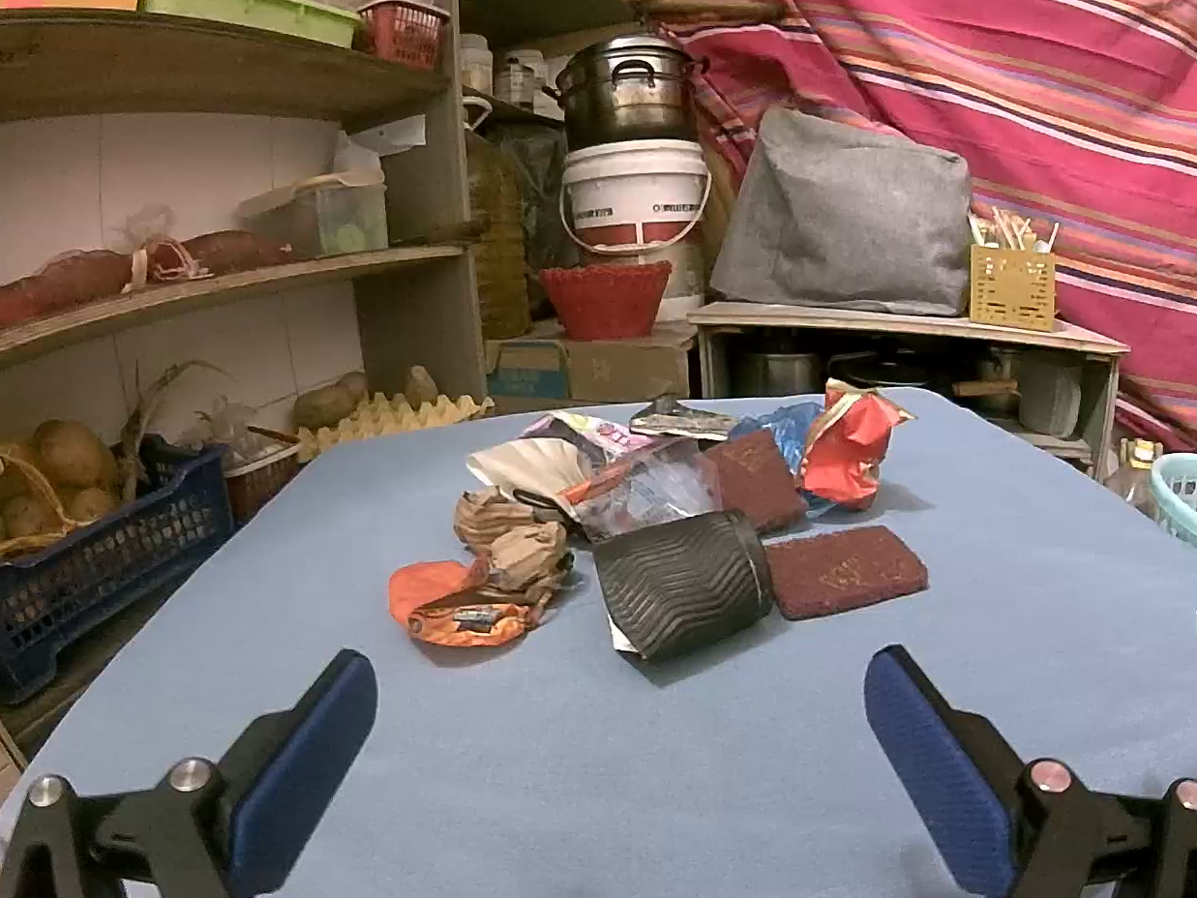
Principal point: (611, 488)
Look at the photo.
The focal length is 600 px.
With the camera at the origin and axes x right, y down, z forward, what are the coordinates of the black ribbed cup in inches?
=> (1.1, 2.0, 9.9)
